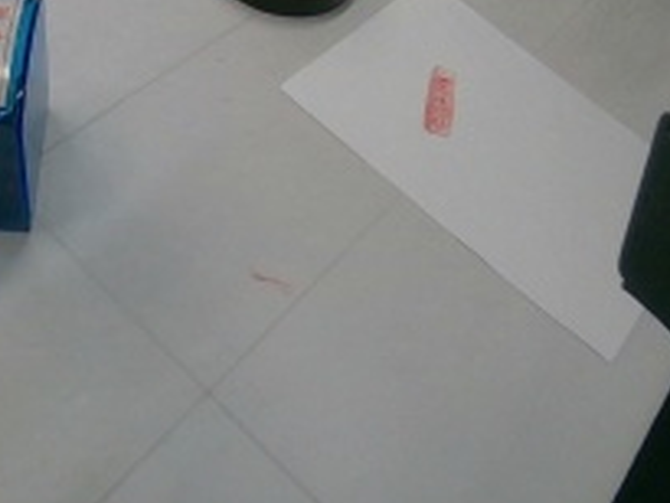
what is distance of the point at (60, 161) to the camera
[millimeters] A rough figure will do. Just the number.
219

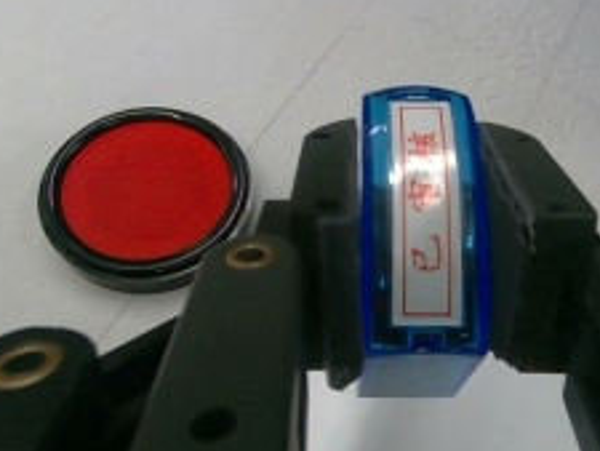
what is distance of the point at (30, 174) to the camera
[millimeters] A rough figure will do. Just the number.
220

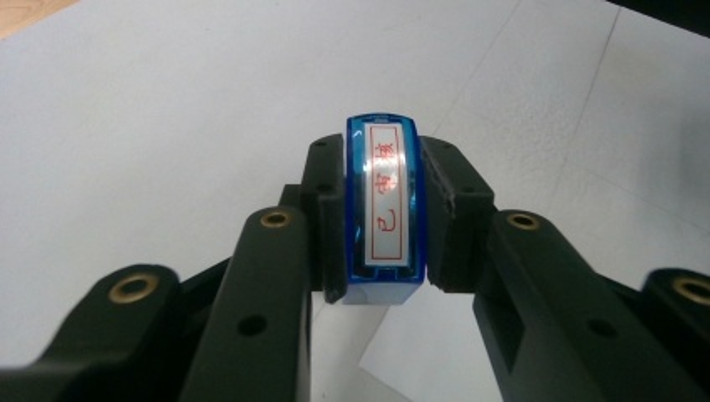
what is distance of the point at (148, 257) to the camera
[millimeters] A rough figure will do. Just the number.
194

